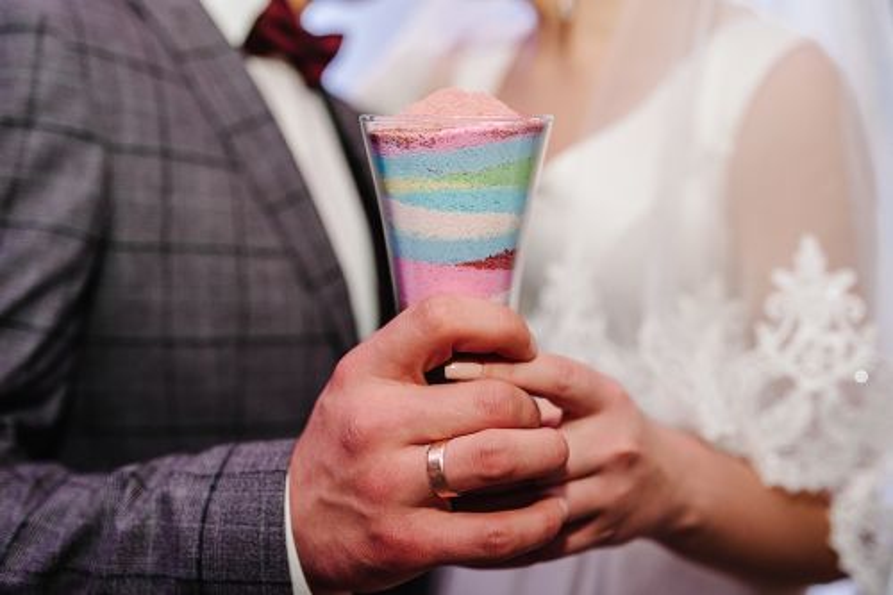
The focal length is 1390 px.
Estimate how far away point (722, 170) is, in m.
0.787
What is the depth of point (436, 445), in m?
0.531
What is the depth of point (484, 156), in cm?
53.6
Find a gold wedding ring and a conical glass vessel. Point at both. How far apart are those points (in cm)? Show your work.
Gold wedding ring: pixel (438, 470), depth ≈ 52.8 cm
Conical glass vessel: pixel (454, 199), depth ≈ 54.2 cm
Offset across the image ≈ 10.4 cm
Depth offset = 54.2 - 52.8 = 1.4 cm
Distance = √(offset across the image² + depth offset²) = √(10.4² + 1.4²) = 10.5 cm
